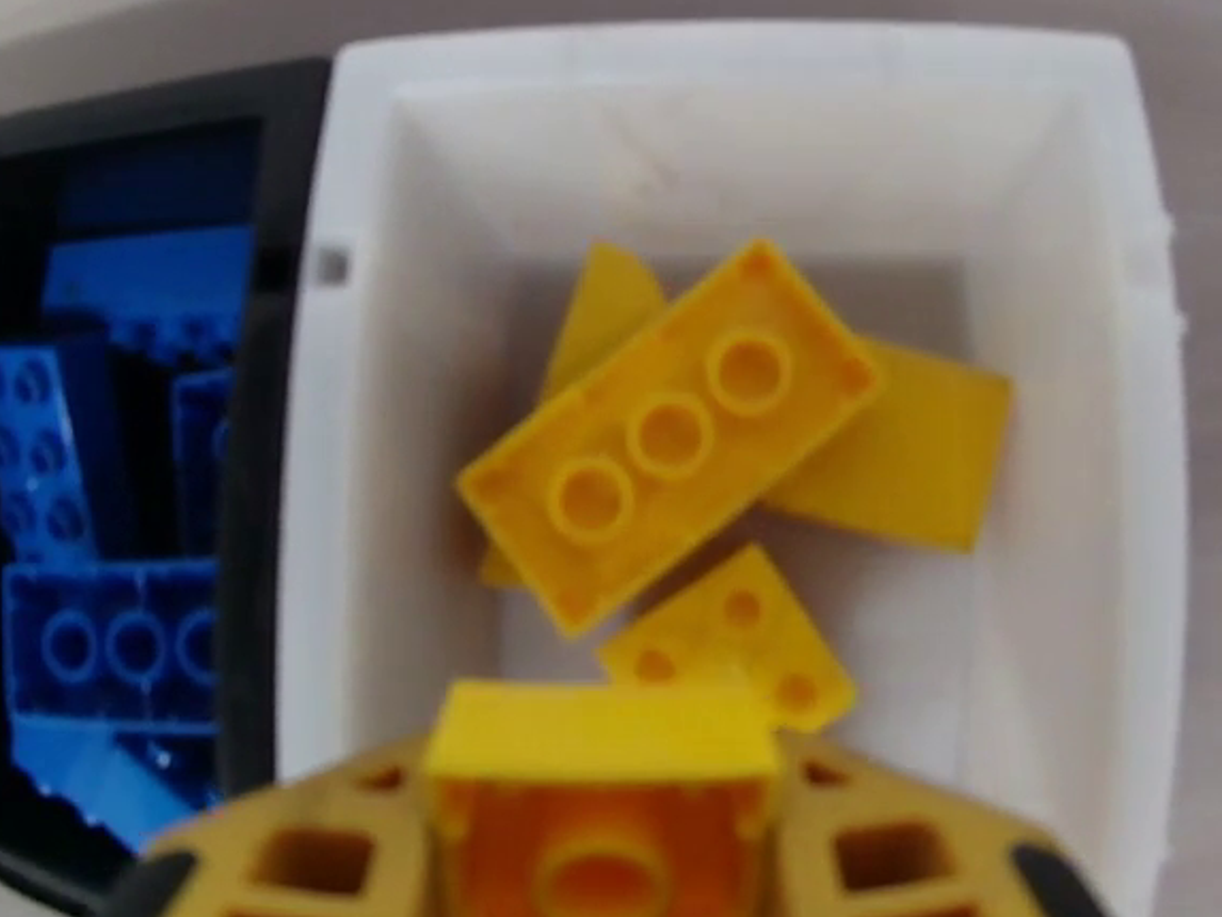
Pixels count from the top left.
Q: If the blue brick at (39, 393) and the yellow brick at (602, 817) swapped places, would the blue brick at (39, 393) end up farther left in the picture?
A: no
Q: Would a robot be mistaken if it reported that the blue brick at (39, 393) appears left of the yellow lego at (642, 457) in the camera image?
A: no
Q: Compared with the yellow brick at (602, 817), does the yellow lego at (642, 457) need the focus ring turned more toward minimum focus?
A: no
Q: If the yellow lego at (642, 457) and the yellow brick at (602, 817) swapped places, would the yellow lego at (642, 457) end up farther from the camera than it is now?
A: no
